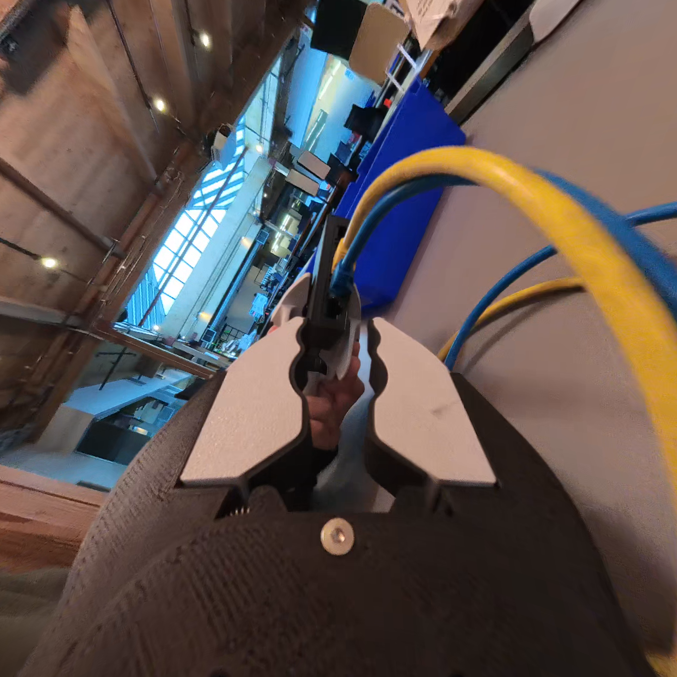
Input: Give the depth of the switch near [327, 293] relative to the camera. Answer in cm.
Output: 17.9 centimeters
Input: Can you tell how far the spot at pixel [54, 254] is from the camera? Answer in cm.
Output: 362.8 centimeters
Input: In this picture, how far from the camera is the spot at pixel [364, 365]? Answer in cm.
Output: 34.9 centimeters
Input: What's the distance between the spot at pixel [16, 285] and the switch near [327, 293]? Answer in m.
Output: 4.953 meters
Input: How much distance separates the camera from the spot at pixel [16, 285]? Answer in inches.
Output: 131.2 inches
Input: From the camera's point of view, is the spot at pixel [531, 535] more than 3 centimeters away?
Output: yes
